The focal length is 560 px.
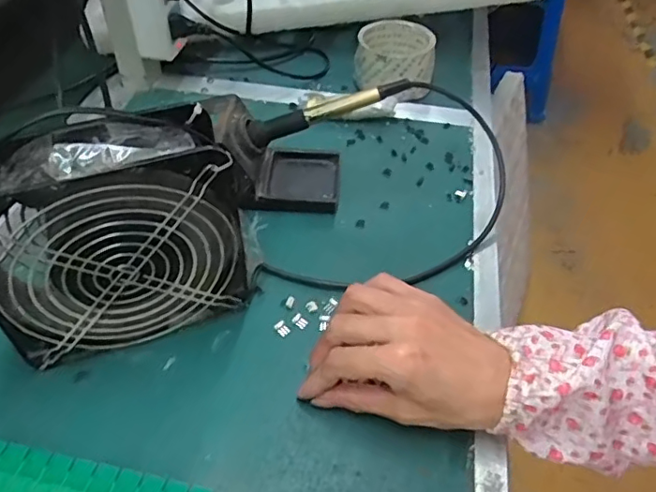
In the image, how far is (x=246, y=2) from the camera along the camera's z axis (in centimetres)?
63.5

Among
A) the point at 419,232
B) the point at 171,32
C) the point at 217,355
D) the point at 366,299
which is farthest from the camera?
the point at 171,32

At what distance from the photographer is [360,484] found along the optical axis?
339 millimetres

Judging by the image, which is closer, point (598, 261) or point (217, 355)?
point (217, 355)

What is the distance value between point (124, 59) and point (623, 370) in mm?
548

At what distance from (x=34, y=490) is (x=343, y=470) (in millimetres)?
172

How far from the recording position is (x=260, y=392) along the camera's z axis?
0.380 m

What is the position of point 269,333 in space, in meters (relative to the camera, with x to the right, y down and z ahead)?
(-0.042, 0.062, 0.408)

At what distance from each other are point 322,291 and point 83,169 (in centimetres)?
19.7

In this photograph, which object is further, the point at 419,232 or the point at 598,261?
the point at 598,261

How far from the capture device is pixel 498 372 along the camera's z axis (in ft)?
1.090

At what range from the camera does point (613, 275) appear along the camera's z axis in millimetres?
1506

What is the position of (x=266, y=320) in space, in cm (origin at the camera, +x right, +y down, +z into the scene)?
(-4.4, 5.4, 41.5)

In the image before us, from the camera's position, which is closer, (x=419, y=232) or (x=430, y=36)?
(x=419, y=232)

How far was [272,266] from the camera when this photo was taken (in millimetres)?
448

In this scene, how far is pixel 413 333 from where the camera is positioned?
0.329 metres

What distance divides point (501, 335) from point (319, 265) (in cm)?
16.9

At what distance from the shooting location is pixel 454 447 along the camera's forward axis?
35.2cm

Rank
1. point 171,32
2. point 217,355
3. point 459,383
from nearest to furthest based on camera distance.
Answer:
1. point 459,383
2. point 217,355
3. point 171,32

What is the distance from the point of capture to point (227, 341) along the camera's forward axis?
402 millimetres

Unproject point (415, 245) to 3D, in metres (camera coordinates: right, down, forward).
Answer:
(0.076, -0.001, 0.477)

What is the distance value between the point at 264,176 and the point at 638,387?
12.98 inches

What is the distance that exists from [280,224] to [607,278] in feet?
4.246
